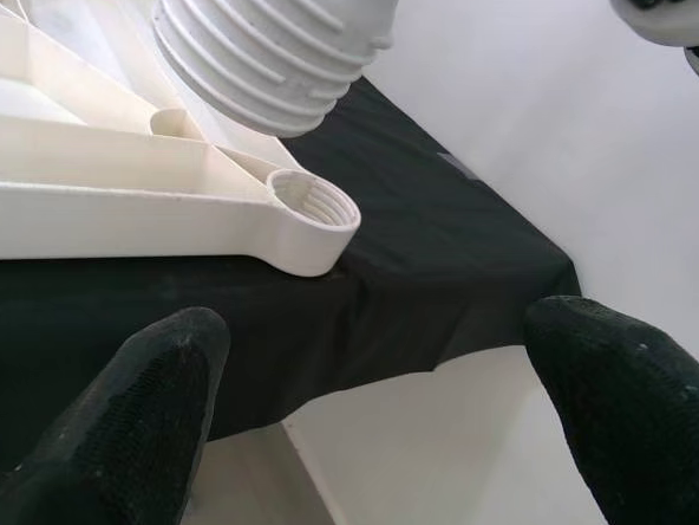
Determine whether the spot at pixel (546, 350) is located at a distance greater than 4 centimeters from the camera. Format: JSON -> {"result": true}
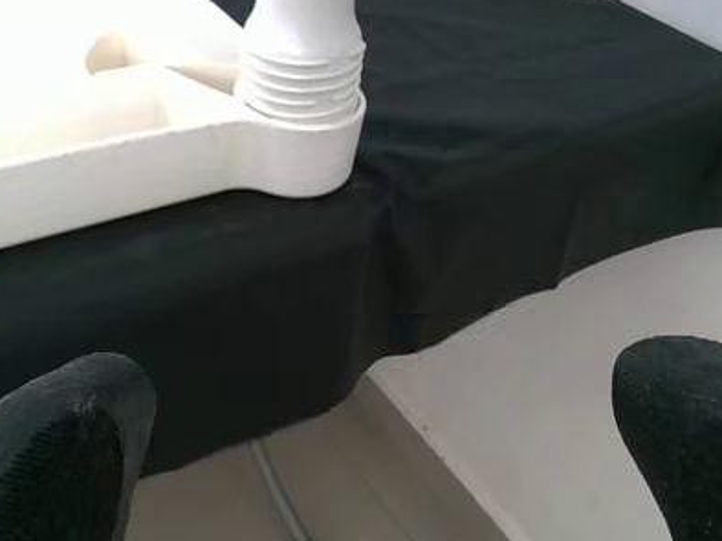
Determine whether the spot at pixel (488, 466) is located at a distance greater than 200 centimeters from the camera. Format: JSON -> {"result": false}
